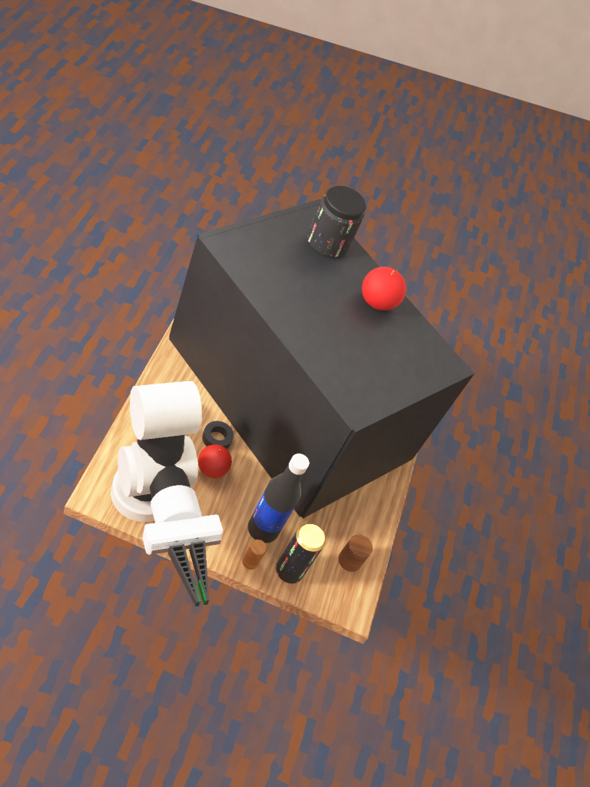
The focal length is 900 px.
Tell me how far into the scene the spot at pixel 393,471 sits, measured from the camera. -> Approx. 1.82 m.
The bottle located at 278,501 further away than the spot at pixel 392,565? (yes/no) -> No.
Can you measure the cylinder located at 355,552 to the spot at pixel 201,453? -> Approx. 0.33 m.
What's farther from the viewpoint: the spot at pixel 144,542 or the spot at pixel 201,453? -> The spot at pixel 201,453.
